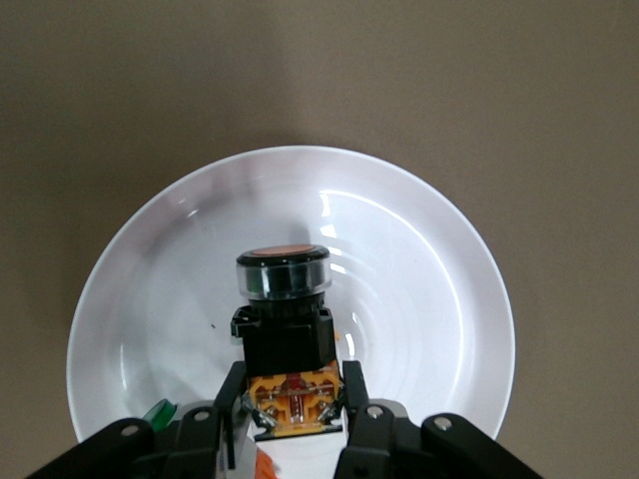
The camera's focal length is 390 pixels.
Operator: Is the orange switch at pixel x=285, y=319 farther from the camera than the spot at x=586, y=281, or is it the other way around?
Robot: The spot at x=586, y=281
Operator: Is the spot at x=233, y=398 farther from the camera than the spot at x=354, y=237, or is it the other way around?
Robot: The spot at x=354, y=237
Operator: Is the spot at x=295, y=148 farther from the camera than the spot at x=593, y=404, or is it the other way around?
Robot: The spot at x=593, y=404
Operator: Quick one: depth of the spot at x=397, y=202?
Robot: 16.5 centimeters
